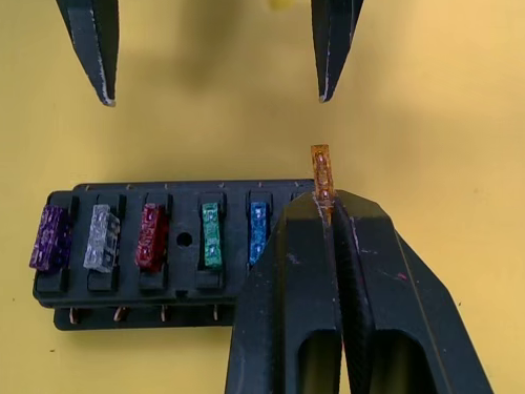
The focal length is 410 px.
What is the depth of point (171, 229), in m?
0.127
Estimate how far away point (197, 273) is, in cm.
12.0
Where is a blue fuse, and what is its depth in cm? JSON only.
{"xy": [257, 208], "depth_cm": 12.6}
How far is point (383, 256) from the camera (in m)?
0.069
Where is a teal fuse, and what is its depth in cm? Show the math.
Pixel: (210, 208)
Edge pixels: (210, 203), (213, 269)
Size in pixels = sqrt((213 - 210)**2 + (269 - 203)**2) = 66 px
True size ~ 2.0 cm
Distance from the camera = focal length * true size / size in pixels = 410 * 2.0 / 66 = 12.4 cm
